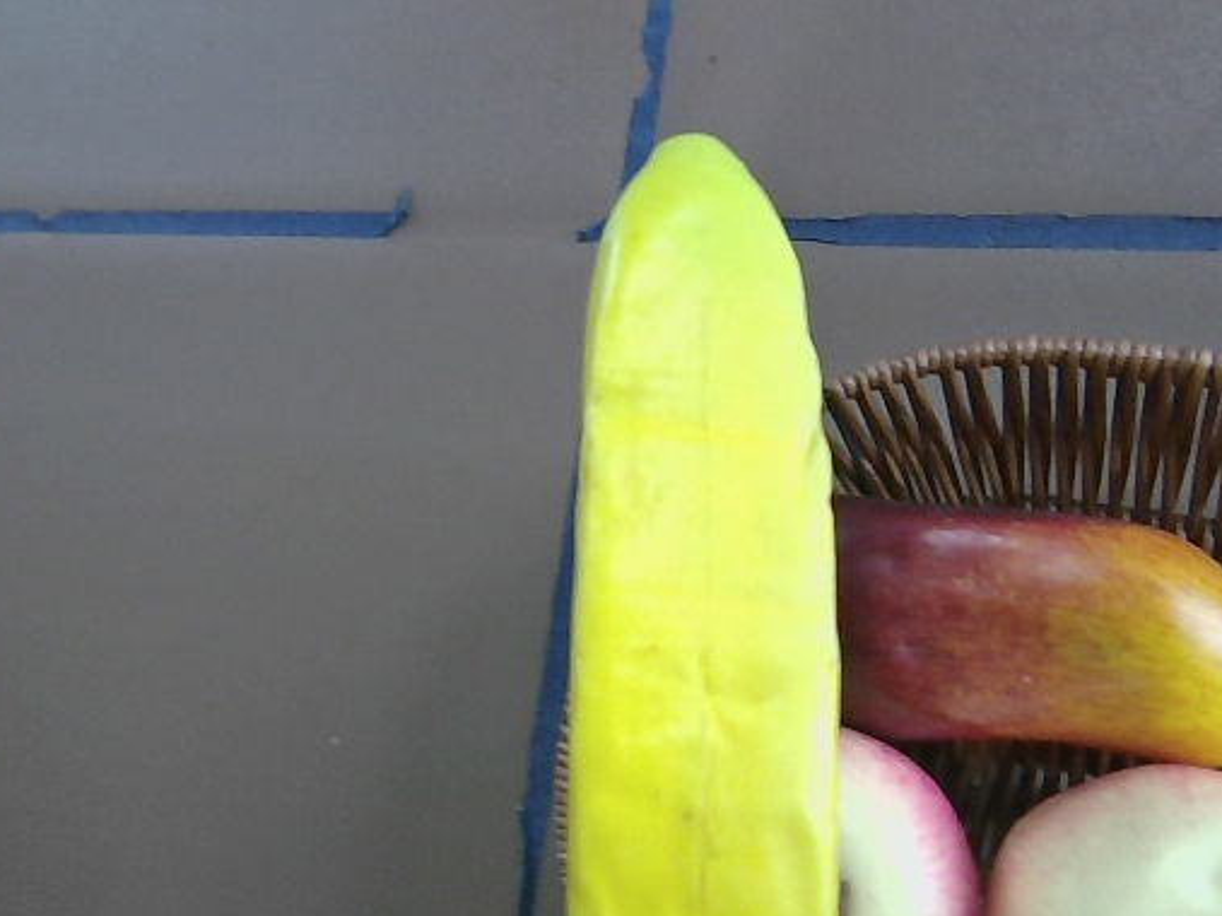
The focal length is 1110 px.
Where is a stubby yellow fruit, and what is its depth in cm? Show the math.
Pixel: (700, 823)
Endpoints: (577, 606), (832, 606)
Size in pixels = 832 − 577 = 255 px
Actual size ≈ 2.9 cm
Distance from the camera = focal length × actual size ÷ size in pixels = 1110 × 2.9 ÷ 255 = 12.6 cm
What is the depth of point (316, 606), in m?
0.39
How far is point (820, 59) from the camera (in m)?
0.35
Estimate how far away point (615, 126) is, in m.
0.38
